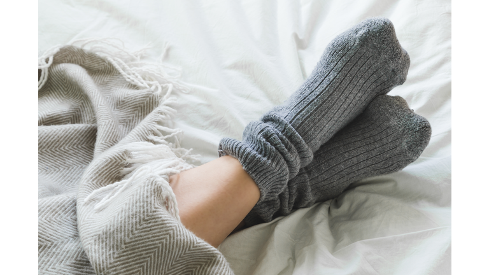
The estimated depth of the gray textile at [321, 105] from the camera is 58.3 centimeters.
